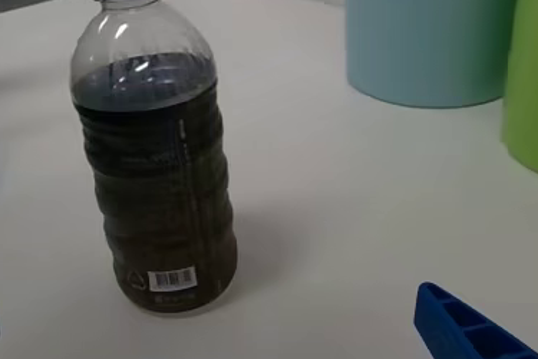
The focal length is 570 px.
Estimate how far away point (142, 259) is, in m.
0.277
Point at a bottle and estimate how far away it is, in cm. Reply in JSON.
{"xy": [144, 92], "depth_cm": 23.7}
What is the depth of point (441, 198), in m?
0.357
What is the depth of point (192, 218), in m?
0.268
